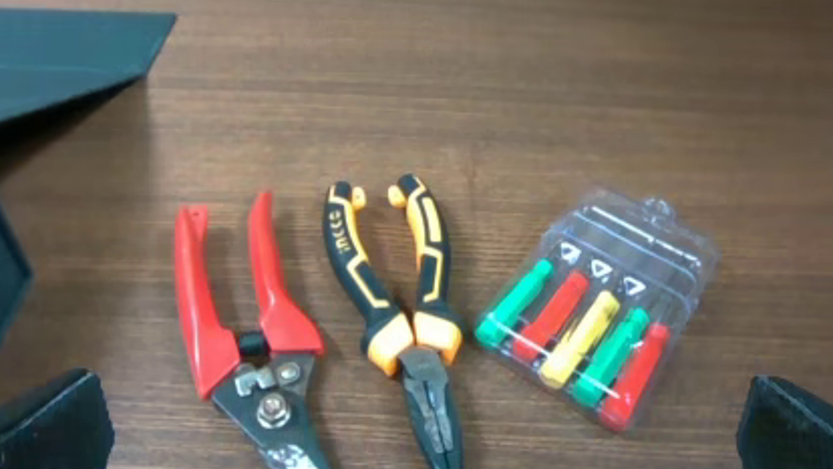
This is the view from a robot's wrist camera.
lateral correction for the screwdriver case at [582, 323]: right
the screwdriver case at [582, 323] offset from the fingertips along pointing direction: 154 mm
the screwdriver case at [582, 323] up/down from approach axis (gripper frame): down: 104 mm
